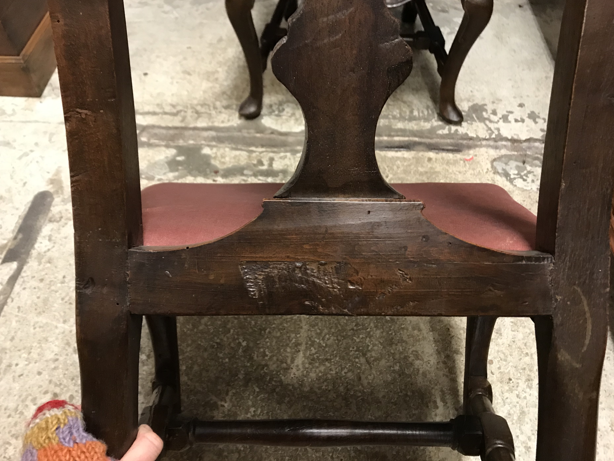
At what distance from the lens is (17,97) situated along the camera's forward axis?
1.86 meters

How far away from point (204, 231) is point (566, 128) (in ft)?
1.37

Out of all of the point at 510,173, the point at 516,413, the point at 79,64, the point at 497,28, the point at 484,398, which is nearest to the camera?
the point at 79,64

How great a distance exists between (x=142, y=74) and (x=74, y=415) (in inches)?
66.0

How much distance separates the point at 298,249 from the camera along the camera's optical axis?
523 millimetres

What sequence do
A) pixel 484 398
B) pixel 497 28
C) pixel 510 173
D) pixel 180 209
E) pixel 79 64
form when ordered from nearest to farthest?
pixel 79 64, pixel 180 209, pixel 484 398, pixel 510 173, pixel 497 28

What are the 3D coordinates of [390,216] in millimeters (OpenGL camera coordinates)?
(88, 14, -520)

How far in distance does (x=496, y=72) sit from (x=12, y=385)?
1950 millimetres

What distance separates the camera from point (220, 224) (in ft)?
2.09

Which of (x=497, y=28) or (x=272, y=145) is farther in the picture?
(x=497, y=28)

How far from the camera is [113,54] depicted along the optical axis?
49 cm

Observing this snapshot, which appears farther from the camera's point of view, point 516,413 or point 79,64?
point 516,413

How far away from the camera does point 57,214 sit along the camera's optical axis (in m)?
1.46

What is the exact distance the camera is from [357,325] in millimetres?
1212

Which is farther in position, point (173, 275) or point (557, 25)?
point (557, 25)

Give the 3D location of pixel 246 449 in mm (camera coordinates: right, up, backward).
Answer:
(-123, -448, -1016)

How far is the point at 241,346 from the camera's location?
118 centimetres

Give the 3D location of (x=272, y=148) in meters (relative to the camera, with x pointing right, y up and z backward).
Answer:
(-0.12, 0.28, -1.72)

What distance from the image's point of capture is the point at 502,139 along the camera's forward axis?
5.72 feet

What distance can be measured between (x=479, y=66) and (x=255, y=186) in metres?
1.54

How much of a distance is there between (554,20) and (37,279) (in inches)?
92.8

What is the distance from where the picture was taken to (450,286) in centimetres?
53

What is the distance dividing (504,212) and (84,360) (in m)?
0.55
